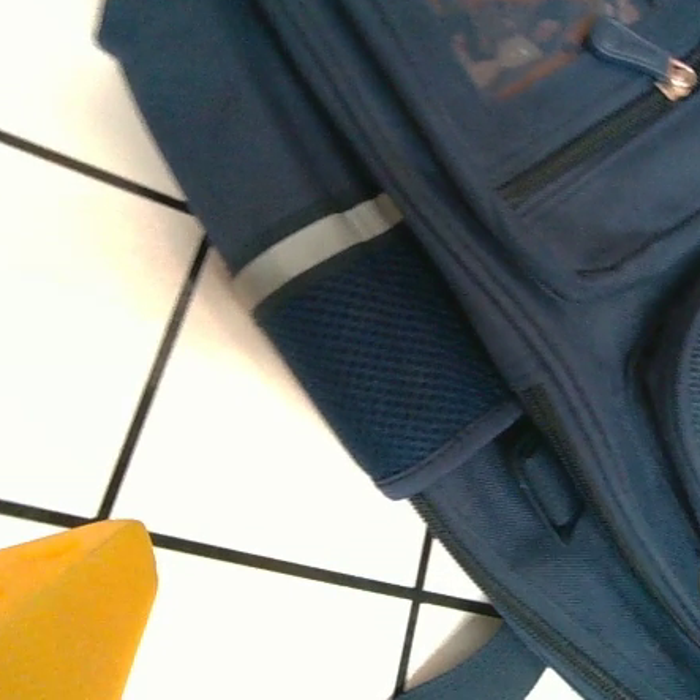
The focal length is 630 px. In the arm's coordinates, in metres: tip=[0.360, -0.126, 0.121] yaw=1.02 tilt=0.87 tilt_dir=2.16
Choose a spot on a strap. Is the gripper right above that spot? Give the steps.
Strap: pixel (504, 669)
Spot straight below the gripper: (263, 536)
Gap right in the picture ≈ 0.081 m
Gap up in the picture ≈ -0.042 m
Picture right, in the arm's axes = (cos(yaw), sin(yaw)) = (cos(1.02), sin(1.02)) = (0.523, 0.852)
Picture up, in the arm's axes = (-sin(yaw), cos(yaw)) = (-0.852, 0.523)
Move = gap right * picture right + gap up * picture up = 0.081 * (0.523, 0.852) + (-0.042) * (-0.852, 0.523) = (0.078, 0.047) m
Target = tip + move = (0.360, -0.126) + (0.078, 0.047) = (0.438, -0.079) m
Length of the move = sqrt(0.078^2 + 0.047^2) = 0.091 m
Lined up (within 0.02 m)? 0.091 >= 0.02, so no
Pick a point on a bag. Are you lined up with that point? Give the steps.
Bag: pixel (620, 321)
Spot straight below the gripper: (263, 536)
Gap right in the picture ≈ 0.090 m
Gap up in the picture ≈ 0.064 m
Picture right, in the arm's axes = (cos(yaw), sin(yaw)) = (cos(1.02), sin(1.02)) = (0.523, 0.852)
Picture up, in the arm's axes = (-sin(yaw), cos(yaw)) = (-0.852, 0.523)
Move = gap right * picture right + gap up * picture up = 0.090 * (0.523, 0.852) + 0.064 * (-0.852, 0.523) = (-0.007, 0.110) m
Target = tip + move = (0.360, -0.126) + (-0.007, 0.110) = (0.353, -0.016) m
Length of the move = sqrt((-0.007)^2 + 0.110^2) = 0.110 m
Lined up (within 0.02 m)? 0.110 >= 0.02, so no
